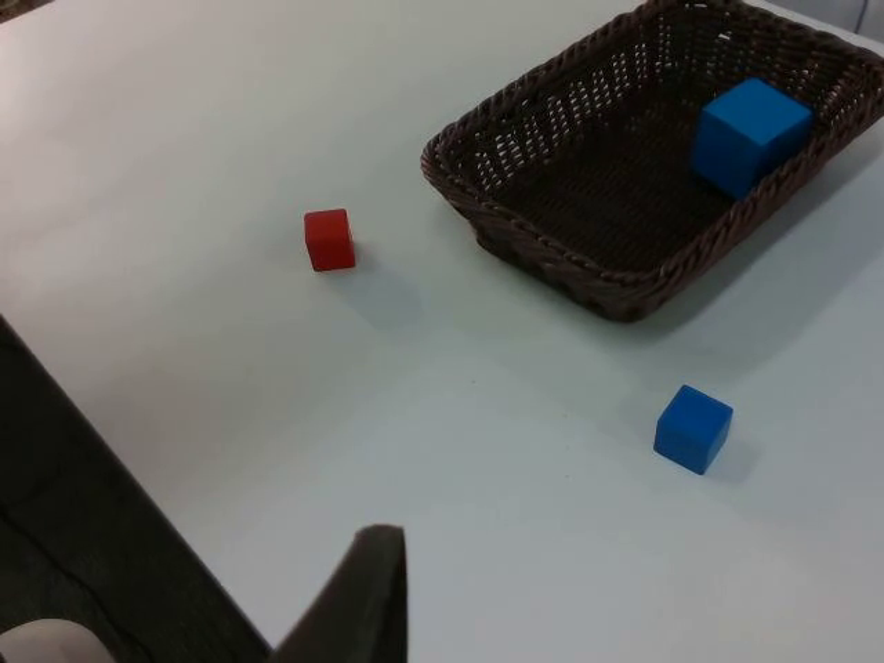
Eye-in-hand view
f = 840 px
Query: What's the actual width across the small blue block at (695, 421), in inches?
Result: The small blue block at (695, 421) has a width of 1.4 inches.
Query: What's the red block at (326, 228)'s width, in inches?
Result: In reality, the red block at (326, 228) is 1.2 inches wide.
Query: Quick one: depth of the red block at (326, 228), in inches?
Result: The photo places the red block at (326, 228) at a depth of 22.7 inches.
Query: For this image, determine the depth of the small blue block at (695, 421). I need it in inches.
Result: Looking through the camera, the small blue block at (695, 421) is about 17.4 inches away.
